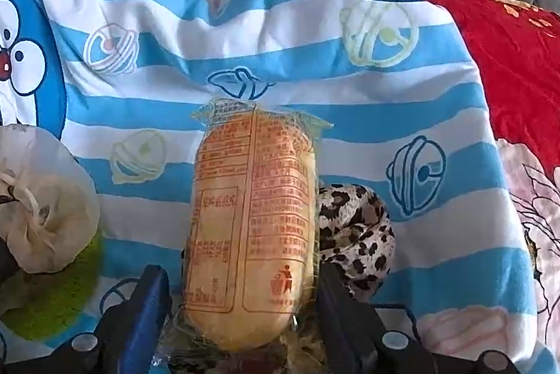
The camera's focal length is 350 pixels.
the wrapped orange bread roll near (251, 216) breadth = 41 mm
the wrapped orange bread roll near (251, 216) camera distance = 104 mm
